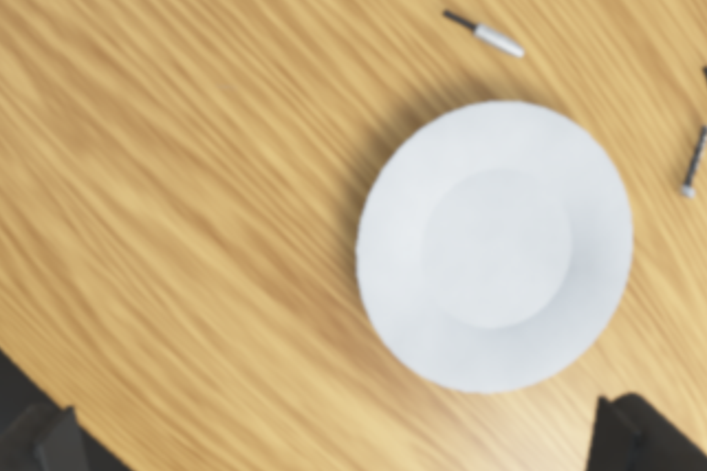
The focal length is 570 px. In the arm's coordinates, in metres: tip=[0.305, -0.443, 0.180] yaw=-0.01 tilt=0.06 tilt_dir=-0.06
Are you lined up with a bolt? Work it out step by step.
Bolt: at (692, 168)
Going straight down, the gripper lands at: (309, 253)
Error right in the image ≈ 0.213 m
Error up in the image ≈ 0.044 m
Image right, in the arm's axes = (cos(yaw), sin(yaw)) = (cos(-0.01), sin(-0.01)) = (1.000, -0.010)
Image up, in the arm's axes = (-sin(yaw), cos(yaw)) = (0.010, 1.000)
Move = error right × image right + error up × image up = 0.213 × (1.000, -0.010) + 0.044 × (0.010, 1.000) = (0.213, 0.042) m
Goal = tip + move = (0.305, -0.443) + (0.213, 0.042) = (0.518, -0.401) m
Length of the move = √(0.213² + 0.042²) = 0.217 m
Lined up (within 0.02 m)? 0.217 ≥ 0.02, so no
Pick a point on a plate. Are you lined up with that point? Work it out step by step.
Plate: at (494, 247)
Going straight down, the gripper lands at: (309, 253)
Error right in the image ≈ 0.092 m
Error up in the image ≈ 0.001 m
Image right, in the arm's axes = (cos(yaw), sin(yaw)) = (cos(-0.01), sin(-0.01)) = (1.000, -0.010)
Image up, in the arm's axes = (-sin(yaw), cos(yaw)) = (0.010, 1.000)
Move = error right × image right + error up × image up = 0.092 × (1.000, -0.010) + 0.001 × (0.010, 1.000) = (0.092, 0.000) m
Goal = tip + move = (0.305, -0.443) + (0.092, 0.000) = (0.397, -0.443) m
Length of the move = √(0.092² + 0.000²) = 0.092 m
Lined up (within 0.02 m)? 0.092 ≥ 0.02, so no
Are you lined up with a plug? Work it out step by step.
Plug: at (487, 36)
Going straight down, the gripper lands at: (309, 253)
Error right in the image ≈ 0.087 m
Error up in the image ≈ 0.105 m
Image right, in the arm's axes = (cos(yaw), sin(yaw)) = (cos(-0.01), sin(-0.01)) = (1.000, -0.010)
Image up, in the arm's axes = (-sin(yaw), cos(yaw)) = (0.010, 1.000)
Move = error right × image right + error up × image up = 0.087 × (1.000, -0.010) + 0.105 × (0.010, 1.000) = (0.088, 0.104) m
Goal = tip + move = (0.305, -0.443) + (0.088, 0.104) = (0.393, -0.339) m
Length of the move = √(0.088² + 0.104²) = 0.136 m
Lined up (within 0.02 m)? 0.136 ≥ 0.02, so no
